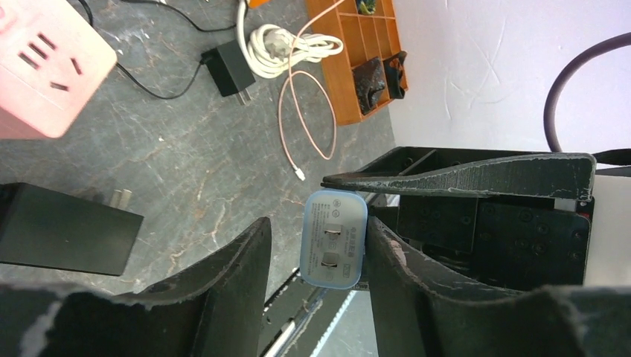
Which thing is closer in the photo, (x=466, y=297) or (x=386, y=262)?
(x=466, y=297)

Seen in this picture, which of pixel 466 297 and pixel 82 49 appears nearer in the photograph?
pixel 466 297

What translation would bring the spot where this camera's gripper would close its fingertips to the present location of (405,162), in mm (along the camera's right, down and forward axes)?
(55, -29, 52)

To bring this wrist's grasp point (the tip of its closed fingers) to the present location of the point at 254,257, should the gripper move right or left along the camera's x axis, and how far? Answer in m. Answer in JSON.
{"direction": "left", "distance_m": 0.020}

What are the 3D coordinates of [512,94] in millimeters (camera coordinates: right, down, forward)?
(431, -191, 718)

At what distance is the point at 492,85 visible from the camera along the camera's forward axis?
732mm

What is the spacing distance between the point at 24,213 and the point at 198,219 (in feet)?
0.465

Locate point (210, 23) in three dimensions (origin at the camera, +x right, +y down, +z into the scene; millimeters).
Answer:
(-116, -166, 339)

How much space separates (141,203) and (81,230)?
0.066 meters

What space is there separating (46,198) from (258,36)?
27.7 centimetres

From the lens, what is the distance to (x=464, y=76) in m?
0.750

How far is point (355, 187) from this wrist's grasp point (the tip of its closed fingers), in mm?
24

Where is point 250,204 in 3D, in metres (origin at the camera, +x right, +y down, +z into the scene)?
(-0.081, 0.028, 0.371)

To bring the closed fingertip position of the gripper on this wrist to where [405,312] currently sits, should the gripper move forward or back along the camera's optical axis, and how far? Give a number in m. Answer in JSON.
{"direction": "back", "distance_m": 0.074}

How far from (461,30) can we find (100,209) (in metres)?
0.776

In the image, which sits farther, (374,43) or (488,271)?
(374,43)

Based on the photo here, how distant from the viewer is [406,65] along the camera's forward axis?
0.801 metres

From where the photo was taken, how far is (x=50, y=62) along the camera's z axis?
0.143 metres

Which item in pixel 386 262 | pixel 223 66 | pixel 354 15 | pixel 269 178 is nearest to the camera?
pixel 386 262

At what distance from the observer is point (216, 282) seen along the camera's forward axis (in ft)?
0.240

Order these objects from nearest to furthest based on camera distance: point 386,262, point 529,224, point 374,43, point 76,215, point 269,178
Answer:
point 386,262
point 529,224
point 76,215
point 269,178
point 374,43

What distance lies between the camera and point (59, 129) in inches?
5.81

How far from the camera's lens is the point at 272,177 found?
0.408 meters

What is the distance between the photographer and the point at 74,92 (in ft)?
0.501

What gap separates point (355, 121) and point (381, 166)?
368 millimetres

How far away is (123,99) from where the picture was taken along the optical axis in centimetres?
25.6

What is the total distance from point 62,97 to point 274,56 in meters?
0.277
